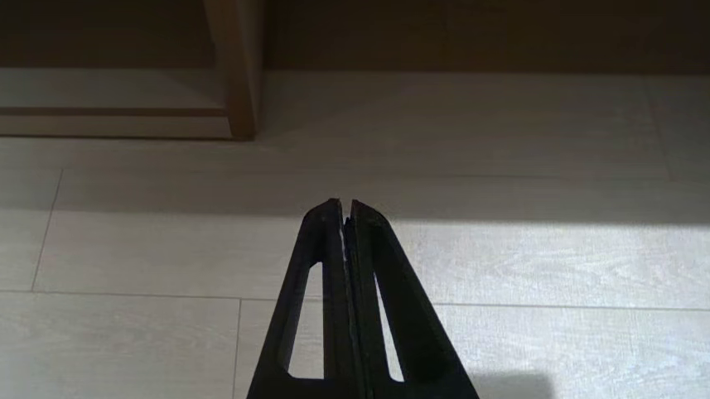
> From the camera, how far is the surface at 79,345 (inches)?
Close to 25.8 inches.
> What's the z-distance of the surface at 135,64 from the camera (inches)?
30.7 inches from the camera.
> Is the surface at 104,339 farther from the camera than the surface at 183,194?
no
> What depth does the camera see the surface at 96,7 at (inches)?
Estimated at 32.5 inches.
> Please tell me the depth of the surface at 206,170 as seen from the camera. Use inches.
About 31.1 inches from the camera.
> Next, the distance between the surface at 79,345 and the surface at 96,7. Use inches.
My estimate is 20.5 inches.
